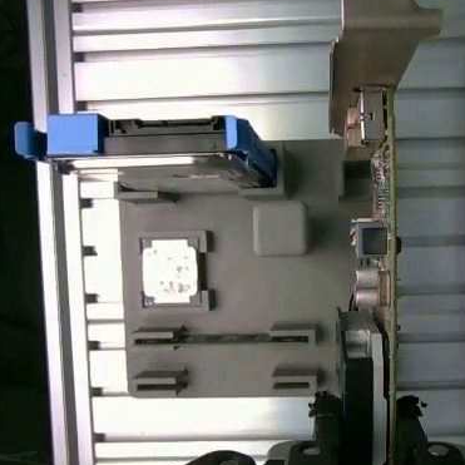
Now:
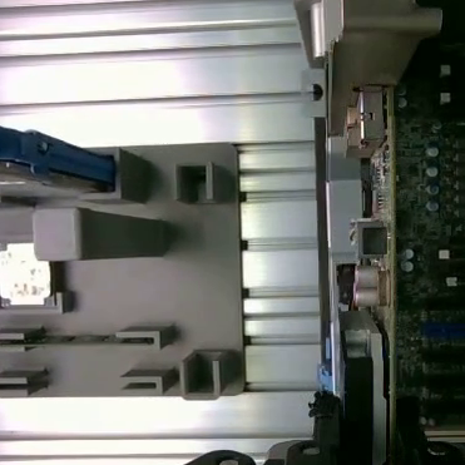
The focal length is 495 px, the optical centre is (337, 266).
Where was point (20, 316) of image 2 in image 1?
[159, 315]
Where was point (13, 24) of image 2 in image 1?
[152, 15]
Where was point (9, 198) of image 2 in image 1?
[164, 194]
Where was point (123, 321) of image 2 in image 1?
[266, 320]
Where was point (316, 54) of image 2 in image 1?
out of view
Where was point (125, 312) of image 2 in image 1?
[269, 311]
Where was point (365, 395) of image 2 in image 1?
on the gripper
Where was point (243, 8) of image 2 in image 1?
hidden
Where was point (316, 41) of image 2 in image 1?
out of view
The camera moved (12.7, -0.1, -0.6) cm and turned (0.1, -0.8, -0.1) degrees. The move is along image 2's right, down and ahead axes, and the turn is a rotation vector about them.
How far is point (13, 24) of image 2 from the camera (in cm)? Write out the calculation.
Match in image 1: (152, 15)
Lens distortion: too large to triangulate
Estimated depth ≈ 41.1 cm
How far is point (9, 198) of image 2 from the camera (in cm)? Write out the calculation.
Match in image 1: (164, 194)
Lens distortion: small
Without the rotation = (164, 194) rotated by (-0.1, 0.8, 0.1) degrees = (172, 195)
Disparity in x = 172 − 9 = 163 px
Pixels from centre = 172 − 337 = -165 px
Depth = (focal length × move right − pixels from centre × move ahead) ÷ disparity = (495 × 12.7 − (-165) × (-0.6)) ÷ 163 = (6286.5 − 99) ÷ 163 = 6187.5 ÷ 163 = 38.0 cm
